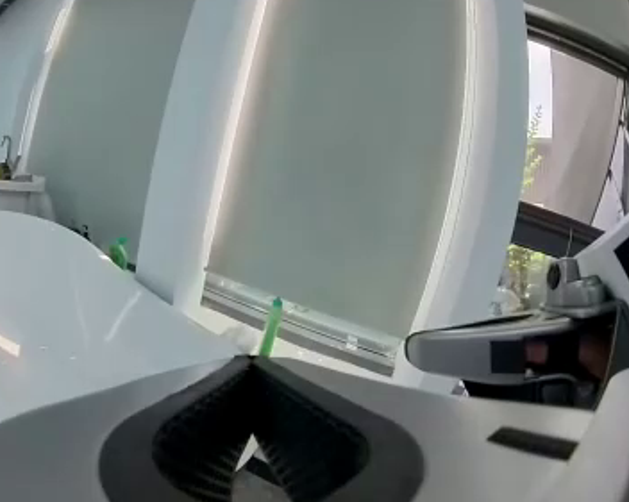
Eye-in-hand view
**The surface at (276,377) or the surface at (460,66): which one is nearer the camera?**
Going with the surface at (276,377).

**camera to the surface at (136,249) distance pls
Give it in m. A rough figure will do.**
The depth is 1.03 metres.

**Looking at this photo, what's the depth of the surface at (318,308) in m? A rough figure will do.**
0.91 metres.

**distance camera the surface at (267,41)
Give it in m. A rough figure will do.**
Close to 0.83 metres.

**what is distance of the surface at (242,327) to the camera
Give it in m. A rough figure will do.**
0.86 metres or so.

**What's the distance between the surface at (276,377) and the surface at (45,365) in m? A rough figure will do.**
Looks like 1.18 metres.

